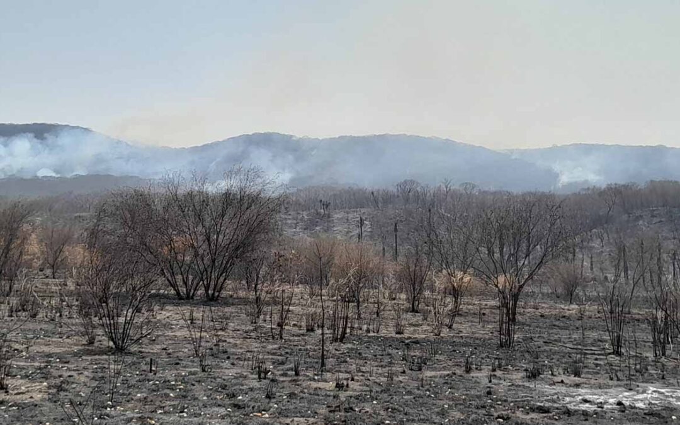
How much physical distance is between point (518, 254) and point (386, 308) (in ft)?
20.1

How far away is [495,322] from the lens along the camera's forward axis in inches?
685

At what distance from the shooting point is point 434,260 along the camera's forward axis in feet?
87.1

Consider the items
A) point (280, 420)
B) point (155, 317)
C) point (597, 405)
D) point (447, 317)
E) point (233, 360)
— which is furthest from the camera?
point (447, 317)

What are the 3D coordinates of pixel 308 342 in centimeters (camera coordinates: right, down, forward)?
(-67, 279, 1141)

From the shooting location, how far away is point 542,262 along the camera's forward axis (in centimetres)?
1650

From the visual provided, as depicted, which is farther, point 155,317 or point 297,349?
point 155,317

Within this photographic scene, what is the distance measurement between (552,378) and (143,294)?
739cm

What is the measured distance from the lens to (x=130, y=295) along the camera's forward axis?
1009cm

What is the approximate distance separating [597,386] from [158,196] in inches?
750

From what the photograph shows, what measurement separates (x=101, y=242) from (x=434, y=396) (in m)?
16.6

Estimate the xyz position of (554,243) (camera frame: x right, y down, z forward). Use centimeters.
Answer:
(673, 99, 1673)

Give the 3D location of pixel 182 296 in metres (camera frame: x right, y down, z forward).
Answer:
(-6.08, 3.23, 20.55)

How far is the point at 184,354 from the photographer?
932 centimetres

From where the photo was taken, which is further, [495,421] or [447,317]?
[447,317]

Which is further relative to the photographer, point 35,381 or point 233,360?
point 233,360

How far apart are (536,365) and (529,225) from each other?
724 cm

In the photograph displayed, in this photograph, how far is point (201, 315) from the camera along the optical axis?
1562cm

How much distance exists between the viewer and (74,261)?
1011 inches

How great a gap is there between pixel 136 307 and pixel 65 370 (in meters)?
1.95

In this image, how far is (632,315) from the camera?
22.5 m

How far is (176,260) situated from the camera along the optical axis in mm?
20578

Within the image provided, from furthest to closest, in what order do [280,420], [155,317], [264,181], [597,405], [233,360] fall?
1. [264,181]
2. [155,317]
3. [233,360]
4. [597,405]
5. [280,420]
